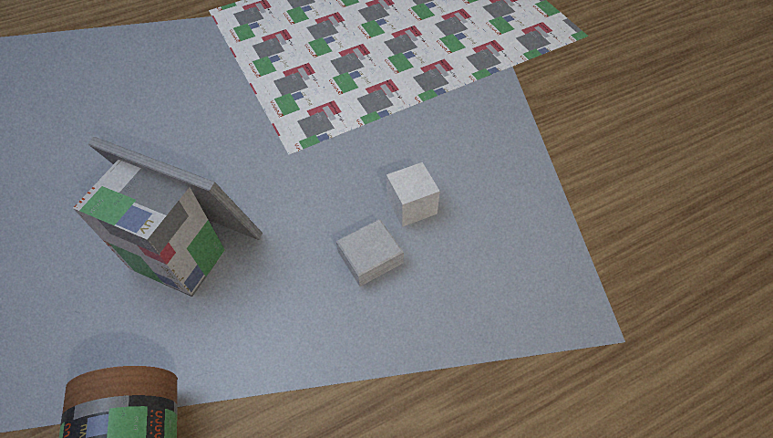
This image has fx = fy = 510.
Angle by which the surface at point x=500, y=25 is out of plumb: 90°
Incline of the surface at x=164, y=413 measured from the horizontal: 72°
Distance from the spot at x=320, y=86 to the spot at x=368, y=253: 181 millimeters
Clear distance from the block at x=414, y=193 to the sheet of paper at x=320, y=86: 73 millimeters
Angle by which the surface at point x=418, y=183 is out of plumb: 90°
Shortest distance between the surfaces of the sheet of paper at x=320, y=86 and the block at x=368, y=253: 96 millimeters
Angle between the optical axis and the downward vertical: 33°
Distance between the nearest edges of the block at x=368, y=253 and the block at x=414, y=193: 15 millimeters
